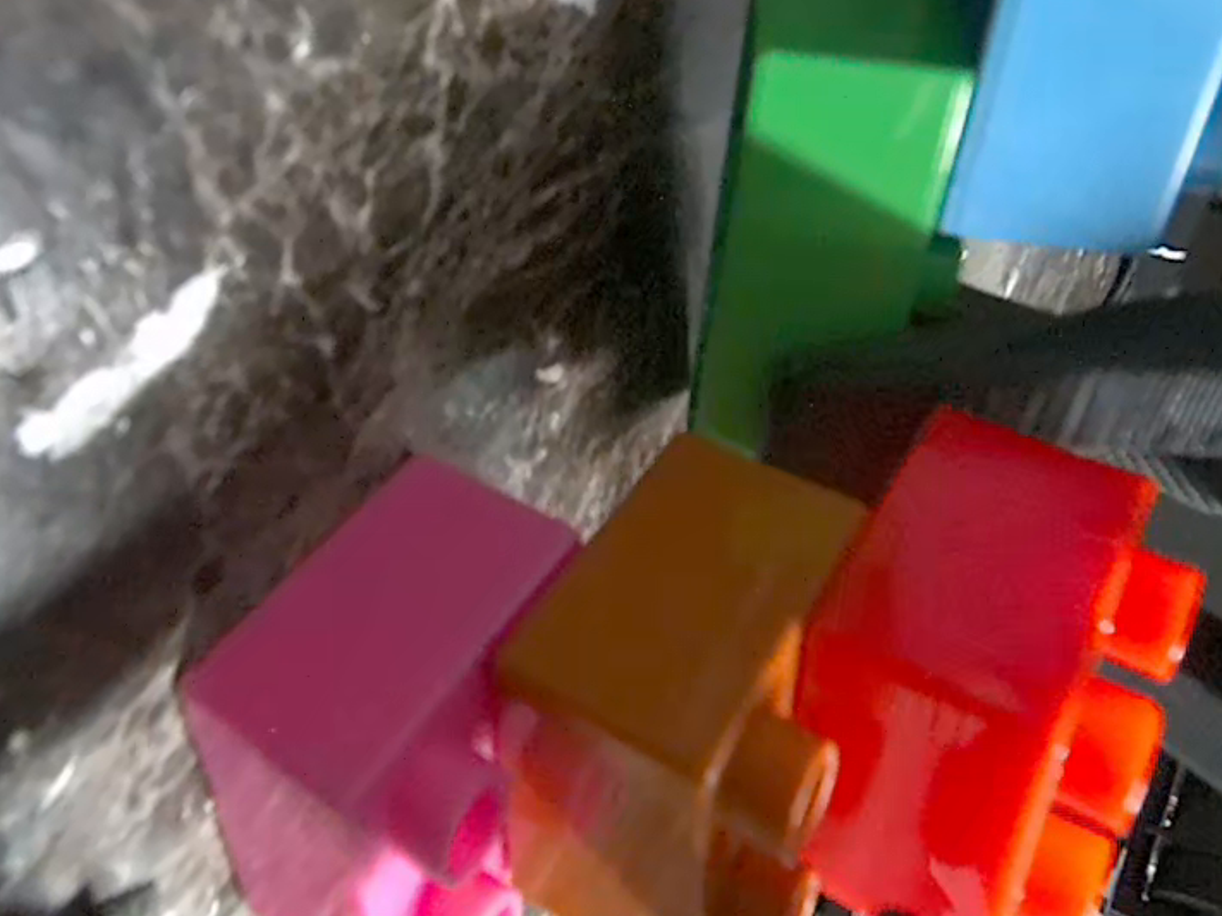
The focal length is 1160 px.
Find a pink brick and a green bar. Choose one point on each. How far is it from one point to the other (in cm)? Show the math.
Pink brick: pixel (368, 722), depth ≈ 9.0 cm
Green bar: pixel (829, 169), depth ≈ 11.0 cm
Gap across the image ≈ 6.0 cm
Depth gap = 11.0 - 9.0 = 2.0 cm
Distance = √(gap across the image² + depth gap²) = √(6.0² + 2.0²) = 6.3 cm
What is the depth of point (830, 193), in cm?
11.1
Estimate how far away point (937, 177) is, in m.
0.108
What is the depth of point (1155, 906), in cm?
37.9
